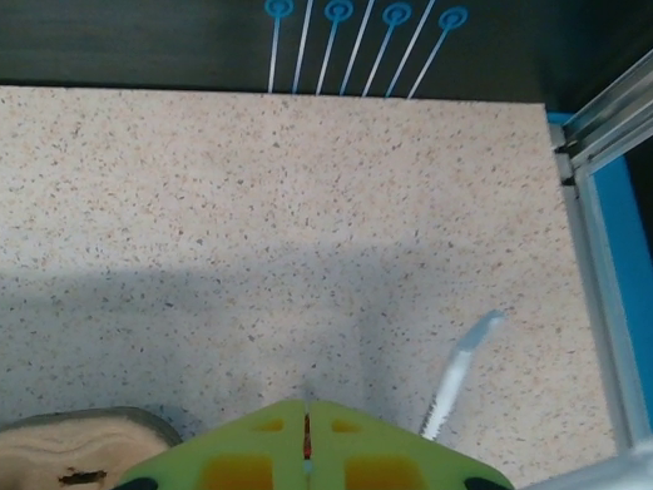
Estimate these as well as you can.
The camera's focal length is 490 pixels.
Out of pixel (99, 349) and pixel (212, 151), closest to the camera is pixel (99, 349).
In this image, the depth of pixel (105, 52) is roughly 318 mm.
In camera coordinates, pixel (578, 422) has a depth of 338 mm.
